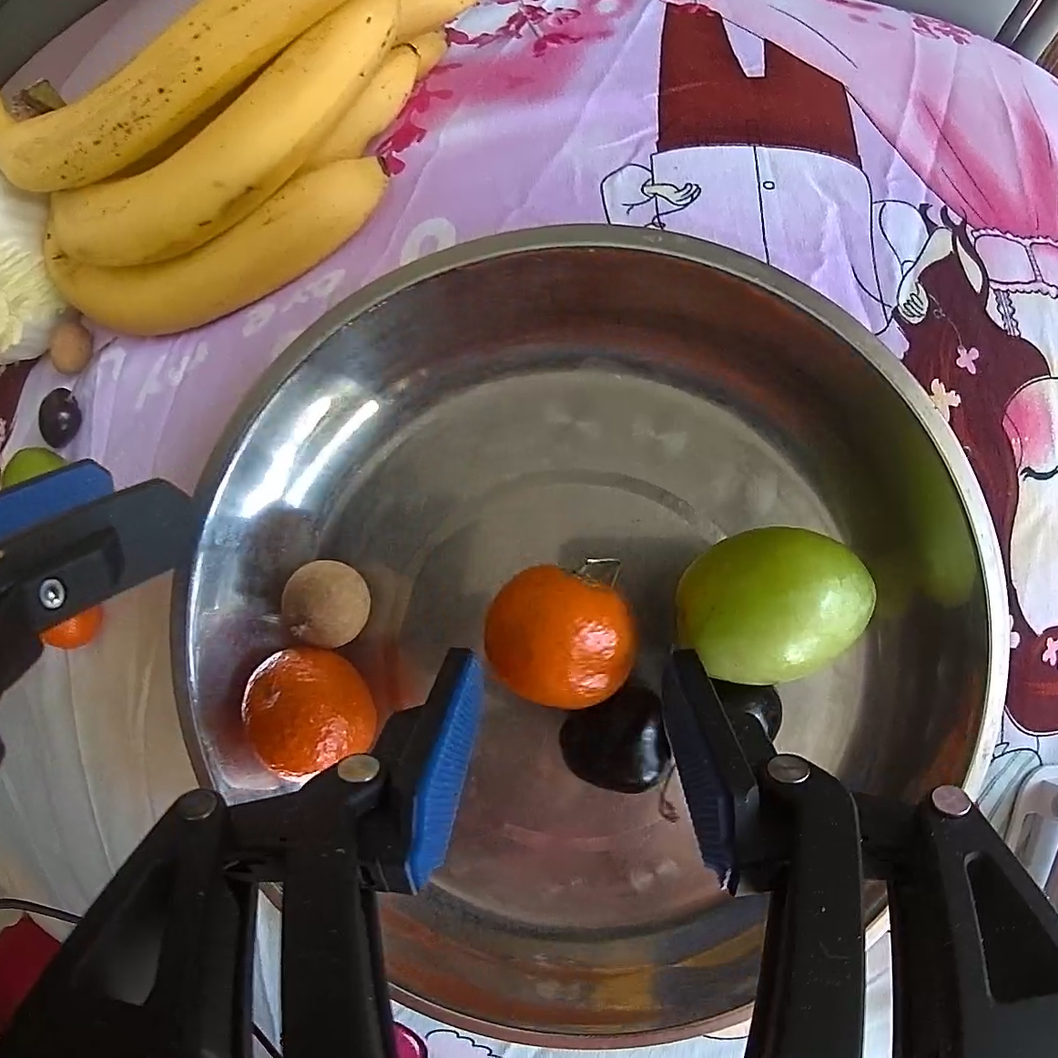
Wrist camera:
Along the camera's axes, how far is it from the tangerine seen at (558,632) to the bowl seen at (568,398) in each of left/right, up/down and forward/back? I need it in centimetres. 0.3 cm right, 6.0 cm up and 4.1 cm forward
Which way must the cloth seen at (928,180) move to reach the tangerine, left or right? Left
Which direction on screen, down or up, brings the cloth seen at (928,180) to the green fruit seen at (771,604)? Down
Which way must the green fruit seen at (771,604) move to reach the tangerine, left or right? Left
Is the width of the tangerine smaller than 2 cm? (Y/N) N
